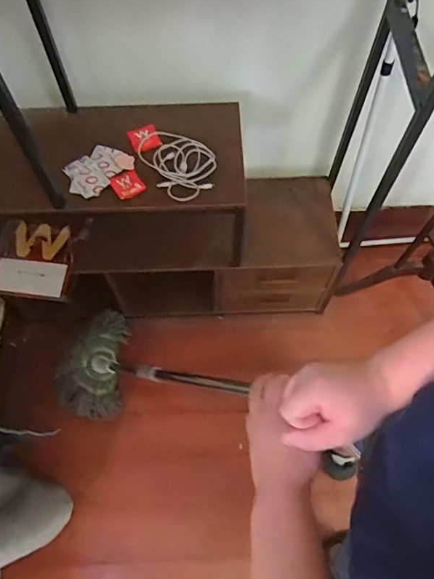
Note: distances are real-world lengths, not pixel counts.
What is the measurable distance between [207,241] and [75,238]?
0.359 meters

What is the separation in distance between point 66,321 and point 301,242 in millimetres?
731

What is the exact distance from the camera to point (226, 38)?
3.238ft

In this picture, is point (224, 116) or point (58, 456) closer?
point (224, 116)

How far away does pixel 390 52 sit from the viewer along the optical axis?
947mm

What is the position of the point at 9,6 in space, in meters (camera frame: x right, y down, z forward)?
(-0.416, -0.565, 0.911)

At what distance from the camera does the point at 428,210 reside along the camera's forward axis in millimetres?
1554

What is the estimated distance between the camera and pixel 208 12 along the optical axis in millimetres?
935

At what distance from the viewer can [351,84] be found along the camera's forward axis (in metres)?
1.075

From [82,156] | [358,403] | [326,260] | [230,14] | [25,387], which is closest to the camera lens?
[358,403]

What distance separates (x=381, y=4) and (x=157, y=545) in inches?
55.48

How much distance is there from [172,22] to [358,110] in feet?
1.634

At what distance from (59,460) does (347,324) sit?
955 millimetres

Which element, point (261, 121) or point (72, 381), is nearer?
point (261, 121)

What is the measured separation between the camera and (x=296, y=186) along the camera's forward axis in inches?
50.75

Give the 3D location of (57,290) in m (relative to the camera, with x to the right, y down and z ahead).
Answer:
(-0.409, 0.003, 1.174)

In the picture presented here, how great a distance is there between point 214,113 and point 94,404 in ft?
2.884

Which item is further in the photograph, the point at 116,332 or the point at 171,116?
the point at 116,332

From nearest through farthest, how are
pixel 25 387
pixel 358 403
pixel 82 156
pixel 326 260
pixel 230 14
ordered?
pixel 358 403, pixel 230 14, pixel 82 156, pixel 326 260, pixel 25 387

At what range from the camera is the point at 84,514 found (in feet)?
4.025

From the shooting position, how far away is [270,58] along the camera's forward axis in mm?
1030

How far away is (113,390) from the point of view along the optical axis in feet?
4.452

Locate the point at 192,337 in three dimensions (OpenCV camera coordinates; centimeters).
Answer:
(-7.9, 15.1, 145.6)
